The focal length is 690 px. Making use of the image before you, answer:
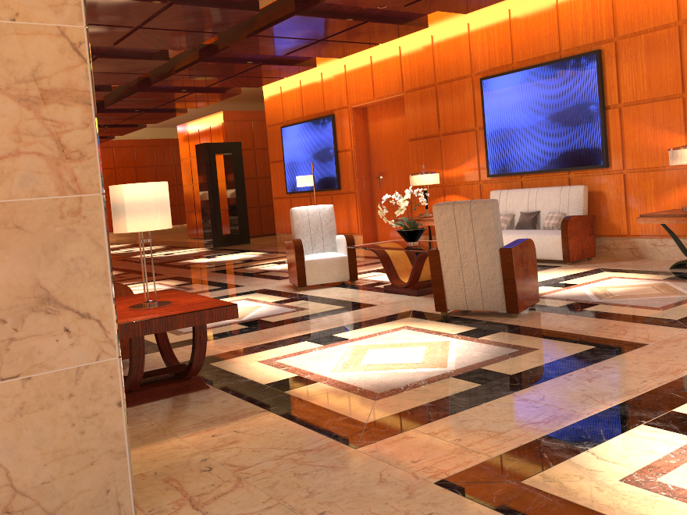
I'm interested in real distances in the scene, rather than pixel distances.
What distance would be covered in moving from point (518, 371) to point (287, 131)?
11.2 metres

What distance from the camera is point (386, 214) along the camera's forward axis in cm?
1281

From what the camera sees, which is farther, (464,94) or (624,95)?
(464,94)

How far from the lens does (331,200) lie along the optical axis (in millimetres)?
13592

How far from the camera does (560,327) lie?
199 inches

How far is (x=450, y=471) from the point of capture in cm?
275

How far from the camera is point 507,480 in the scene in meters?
2.63

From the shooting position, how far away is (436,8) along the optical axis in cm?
845

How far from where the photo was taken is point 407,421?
3.36m

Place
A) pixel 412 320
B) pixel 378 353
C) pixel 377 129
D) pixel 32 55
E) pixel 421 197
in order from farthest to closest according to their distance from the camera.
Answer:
1. pixel 377 129
2. pixel 421 197
3. pixel 412 320
4. pixel 378 353
5. pixel 32 55

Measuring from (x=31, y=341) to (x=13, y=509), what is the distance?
1.83 ft

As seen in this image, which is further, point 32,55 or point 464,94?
point 464,94

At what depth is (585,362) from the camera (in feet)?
13.4

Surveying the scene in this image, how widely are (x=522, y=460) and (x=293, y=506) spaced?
93cm

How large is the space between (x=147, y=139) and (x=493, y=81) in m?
20.2

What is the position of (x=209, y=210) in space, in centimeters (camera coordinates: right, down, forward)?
(-316, -112, 1638)

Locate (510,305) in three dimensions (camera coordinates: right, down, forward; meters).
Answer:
(1.32, 0.38, 5.48)

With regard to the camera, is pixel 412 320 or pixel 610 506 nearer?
pixel 610 506

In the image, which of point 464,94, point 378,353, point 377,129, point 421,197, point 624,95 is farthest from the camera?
point 377,129

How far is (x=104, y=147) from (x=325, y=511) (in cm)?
2589

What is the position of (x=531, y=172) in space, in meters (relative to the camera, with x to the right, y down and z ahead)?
(2.58, -1.17, 9.39)

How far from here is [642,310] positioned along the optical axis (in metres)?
5.36

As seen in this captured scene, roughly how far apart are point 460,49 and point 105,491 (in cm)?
904
